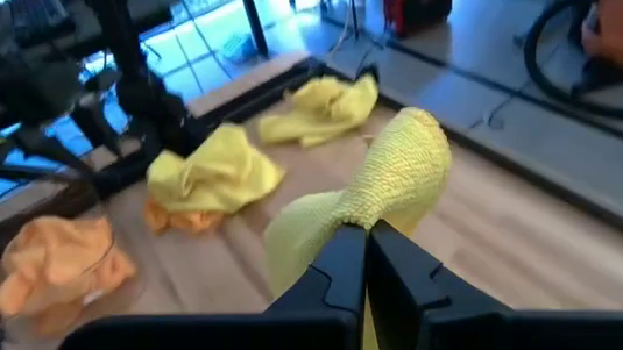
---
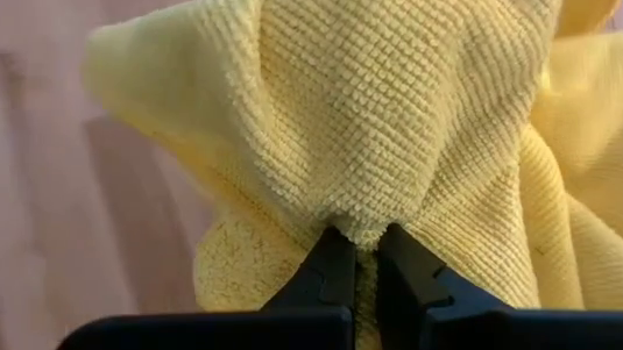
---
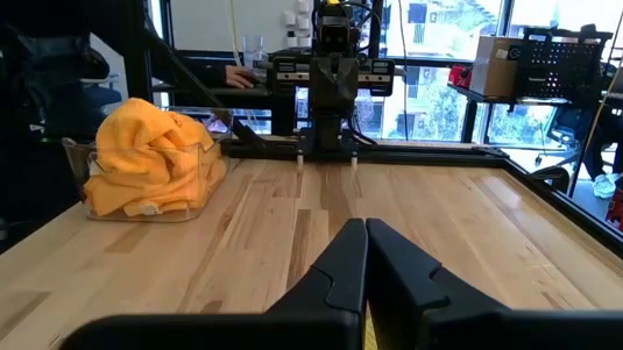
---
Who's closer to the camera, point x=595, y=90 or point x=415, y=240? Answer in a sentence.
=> That's point x=415, y=240.
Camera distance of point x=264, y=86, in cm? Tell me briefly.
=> Maybe 124.7 centimeters.
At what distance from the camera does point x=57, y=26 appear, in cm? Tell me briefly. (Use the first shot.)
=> Close to 99.8 centimeters.
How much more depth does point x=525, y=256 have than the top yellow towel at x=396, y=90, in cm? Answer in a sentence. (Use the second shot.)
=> Point x=525, y=256 sits 2.2 centimeters further back.
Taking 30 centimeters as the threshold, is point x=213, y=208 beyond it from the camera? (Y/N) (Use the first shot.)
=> Y
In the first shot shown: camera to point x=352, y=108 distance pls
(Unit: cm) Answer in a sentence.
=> Point x=352, y=108 sits about 71.8 centimeters away.
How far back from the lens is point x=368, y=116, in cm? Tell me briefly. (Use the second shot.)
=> 8.3 centimeters, roughly.
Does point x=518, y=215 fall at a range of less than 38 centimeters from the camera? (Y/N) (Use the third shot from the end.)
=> N
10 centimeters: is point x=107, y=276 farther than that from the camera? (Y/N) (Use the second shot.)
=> Y
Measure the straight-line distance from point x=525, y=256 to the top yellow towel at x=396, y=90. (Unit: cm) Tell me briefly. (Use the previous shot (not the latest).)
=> Around 6.4 centimeters.
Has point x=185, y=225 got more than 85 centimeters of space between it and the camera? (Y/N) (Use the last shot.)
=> N
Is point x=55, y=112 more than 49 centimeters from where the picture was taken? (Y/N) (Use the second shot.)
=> N
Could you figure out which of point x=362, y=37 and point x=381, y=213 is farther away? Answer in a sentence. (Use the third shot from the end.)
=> My answer is point x=362, y=37.
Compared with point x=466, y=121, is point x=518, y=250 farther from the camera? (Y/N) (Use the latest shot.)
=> N
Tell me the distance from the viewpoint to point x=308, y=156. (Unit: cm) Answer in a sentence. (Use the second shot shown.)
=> It's about 9.0 centimeters away.
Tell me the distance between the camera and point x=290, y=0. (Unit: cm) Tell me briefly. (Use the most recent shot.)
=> 265.4 centimeters from the camera.
